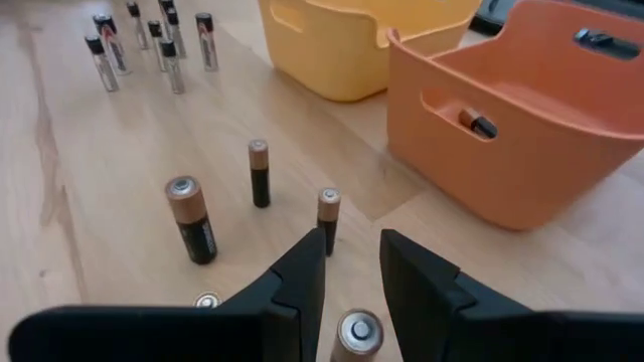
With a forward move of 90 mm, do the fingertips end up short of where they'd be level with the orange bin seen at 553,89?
yep
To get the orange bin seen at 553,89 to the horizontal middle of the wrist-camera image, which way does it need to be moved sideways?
left
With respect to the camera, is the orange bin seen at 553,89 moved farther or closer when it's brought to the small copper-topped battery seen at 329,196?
closer
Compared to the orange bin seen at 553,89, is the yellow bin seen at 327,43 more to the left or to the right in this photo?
left
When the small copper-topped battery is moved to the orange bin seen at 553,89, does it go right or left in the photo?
right
